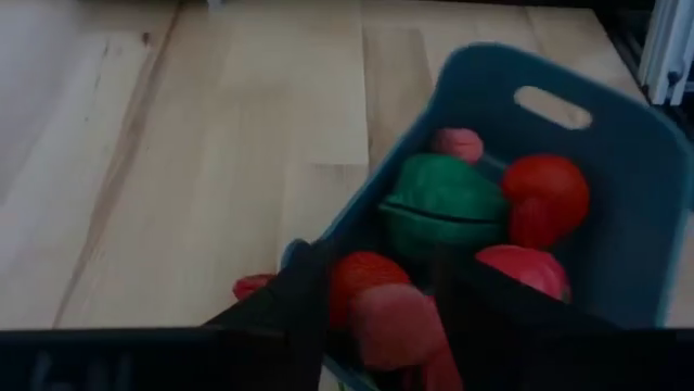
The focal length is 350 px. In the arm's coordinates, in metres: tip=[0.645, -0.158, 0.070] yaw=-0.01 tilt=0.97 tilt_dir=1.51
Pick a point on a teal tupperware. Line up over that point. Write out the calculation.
Teal tupperware: pixel (640, 206)
Going straight down, the gripper lands at: (374, 283)
Offset right in the picture: about 0.110 m
Offset up in the picture: about 0.032 m
Picture right, in the arm's axes = (cos(yaw), sin(yaw)) = (cos(-0.01), sin(-0.01)) = (1.000, -0.010)
Picture up, in the arm's axes = (-sin(yaw), cos(yaw)) = (0.010, 1.000)
Move = offset right * picture right + offset up * picture up = 0.110 * (1.000, -0.010) + 0.032 * (0.010, 1.000) = (0.110, 0.031) m
Goal = tip + move = (0.645, -0.158) + (0.110, 0.031) = (0.755, -0.127) m
Length of the move = sqrt(0.110^2 + 0.031^2) = 0.114 m
Lined up before the move (within 0.02 m)? 0.114 >= 0.02, so no
